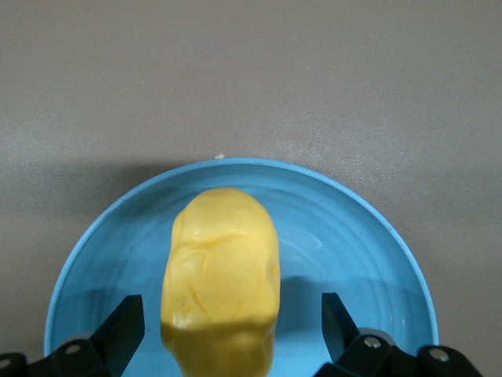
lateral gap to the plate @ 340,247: Right: 0.058m
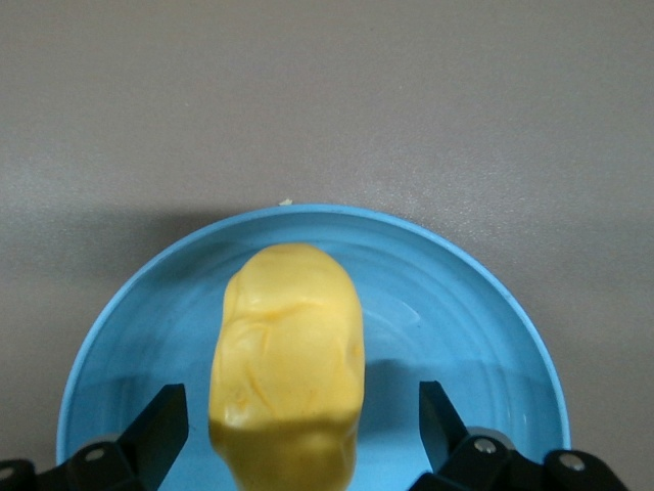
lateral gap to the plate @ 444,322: Right: 0.058m
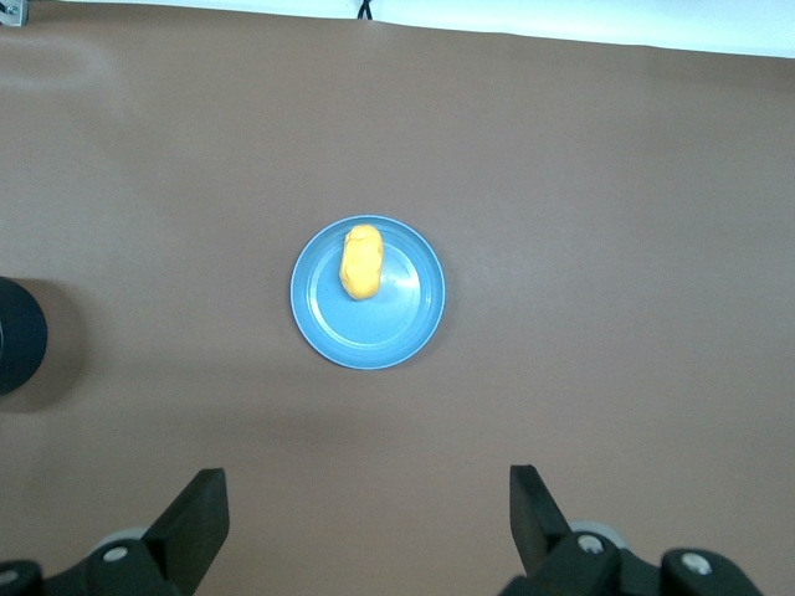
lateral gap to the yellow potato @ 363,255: Left: 0.030m
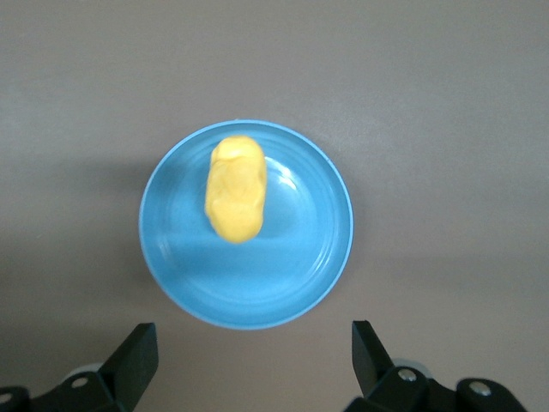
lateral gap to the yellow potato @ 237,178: Left: 0.020m
